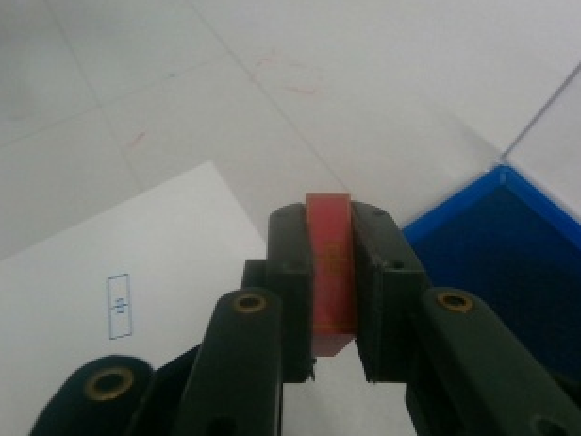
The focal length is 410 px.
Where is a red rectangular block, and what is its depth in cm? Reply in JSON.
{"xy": [327, 206], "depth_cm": 10.5}
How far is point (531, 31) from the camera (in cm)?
27.8
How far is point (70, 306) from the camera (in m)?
0.19
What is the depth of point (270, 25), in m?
0.29
